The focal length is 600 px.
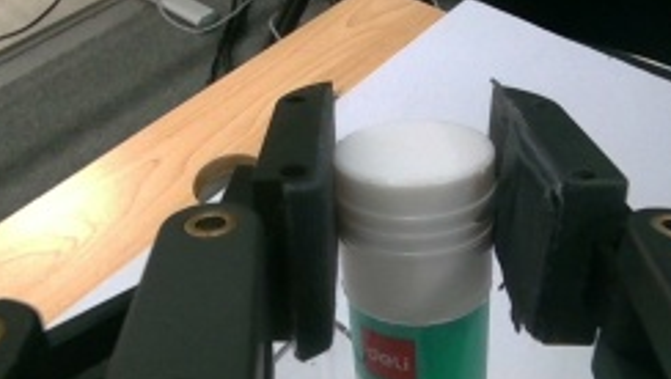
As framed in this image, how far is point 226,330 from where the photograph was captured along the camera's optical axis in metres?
0.062

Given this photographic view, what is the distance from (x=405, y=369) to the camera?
4.16 inches

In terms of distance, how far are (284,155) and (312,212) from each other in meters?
0.012

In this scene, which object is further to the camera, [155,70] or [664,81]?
[155,70]

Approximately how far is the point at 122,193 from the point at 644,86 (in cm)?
35.9

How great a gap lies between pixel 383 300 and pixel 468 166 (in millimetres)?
27

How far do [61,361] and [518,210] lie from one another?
0.068 m

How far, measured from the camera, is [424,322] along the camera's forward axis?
102 mm

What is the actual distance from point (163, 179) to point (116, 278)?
0.090 m

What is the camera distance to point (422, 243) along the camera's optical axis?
0.097m

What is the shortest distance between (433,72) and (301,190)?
1.165 ft

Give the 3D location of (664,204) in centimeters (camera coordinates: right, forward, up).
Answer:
(19.1, 33.5, -0.9)

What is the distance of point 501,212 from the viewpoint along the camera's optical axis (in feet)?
0.335

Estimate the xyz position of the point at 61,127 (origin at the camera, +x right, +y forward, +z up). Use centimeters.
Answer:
(-60.5, 136.0, 13.7)

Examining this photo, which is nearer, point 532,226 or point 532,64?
point 532,226

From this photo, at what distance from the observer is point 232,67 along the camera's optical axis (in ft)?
4.834

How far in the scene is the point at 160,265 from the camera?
0.072m

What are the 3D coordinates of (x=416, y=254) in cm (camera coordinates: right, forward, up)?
(1.3, 9.8, -1.1)

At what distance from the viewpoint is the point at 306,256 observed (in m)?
0.086

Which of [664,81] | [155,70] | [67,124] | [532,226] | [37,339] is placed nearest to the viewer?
[37,339]

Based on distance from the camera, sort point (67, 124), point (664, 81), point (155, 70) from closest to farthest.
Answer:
point (664, 81) → point (67, 124) → point (155, 70)

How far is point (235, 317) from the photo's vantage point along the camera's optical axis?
0.209 ft

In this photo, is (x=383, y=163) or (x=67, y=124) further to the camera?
(x=67, y=124)
